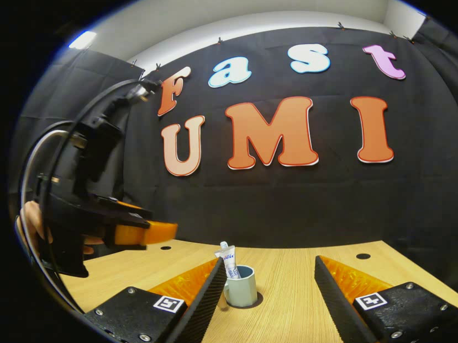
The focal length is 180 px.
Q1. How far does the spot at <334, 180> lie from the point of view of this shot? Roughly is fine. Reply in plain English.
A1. Approximately 0.54 m.

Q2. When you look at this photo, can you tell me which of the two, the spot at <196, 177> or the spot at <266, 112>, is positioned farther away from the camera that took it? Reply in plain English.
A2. That would be the spot at <196, 177>.

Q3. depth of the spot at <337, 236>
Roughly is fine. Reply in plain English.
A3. Approximately 0.52 m.

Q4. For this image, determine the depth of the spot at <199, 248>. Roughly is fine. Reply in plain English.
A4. Looks like 0.70 m.

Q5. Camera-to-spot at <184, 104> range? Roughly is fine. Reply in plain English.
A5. Its depth is about 0.87 m.

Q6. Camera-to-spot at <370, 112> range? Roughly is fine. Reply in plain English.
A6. It's roughly 0.48 m from the lens.

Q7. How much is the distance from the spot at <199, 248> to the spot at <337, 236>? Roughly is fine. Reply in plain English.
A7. Around 0.57 m.

